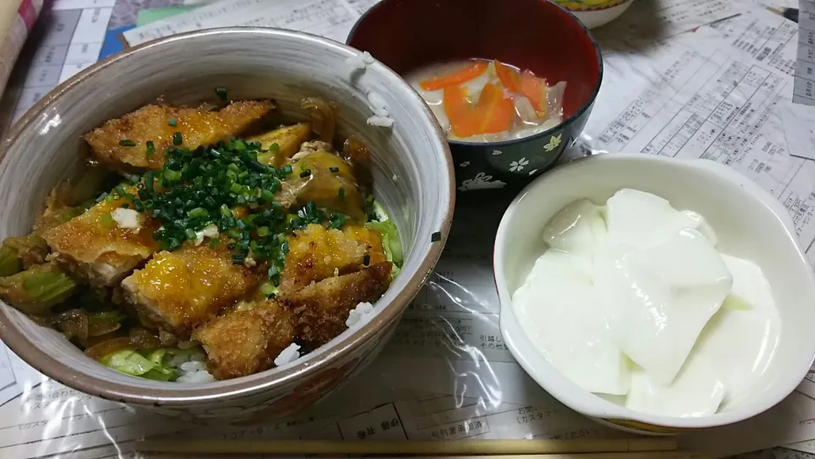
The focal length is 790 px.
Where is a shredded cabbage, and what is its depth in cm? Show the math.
Position in the image: (141, 364)
Edges: (103, 358), (177, 372)
Size in pixels = sqrt((177 - 103)^2 + (372 - 358)^2) = 75 px
Real size: about 2.6 cm
Depth = focal length * real size / size in pixels = 790 * 2.6 / 75 = 27.4 cm
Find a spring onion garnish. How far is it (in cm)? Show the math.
Position in the image: (225, 203)
Edges: (115, 189), (339, 227)
Size in pixels = sqrt((339 - 115)^2 + (227 - 189)^2) = 227 px
Real size: about 8.4 cm
Depth = focal length * real size / size in pixels = 790 * 8.4 / 227 = 29.2 cm
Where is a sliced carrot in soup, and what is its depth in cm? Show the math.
Position in the image: (455, 76)
Edges: (422, 88), (488, 65)
Size in pixels = sqrt((488 - 422)^2 + (88 - 65)^2) = 70 px
Real size: about 3.6 cm
Depth = focal length * real size / size in pixels = 790 * 3.6 / 70 = 40.6 cm
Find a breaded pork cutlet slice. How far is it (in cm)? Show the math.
Position in the image: (163, 129)
Edges: (92, 150), (273, 109)
Size in pixels = sqrt((273 - 92)^2 + (150 - 109)^2) = 186 px
Real size: about 7.1 cm
Depth = focal length * real size / size in pixels = 790 * 7.1 / 186 = 30.2 cm
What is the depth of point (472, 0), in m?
0.39
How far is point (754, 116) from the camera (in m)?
0.41
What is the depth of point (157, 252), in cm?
28.2
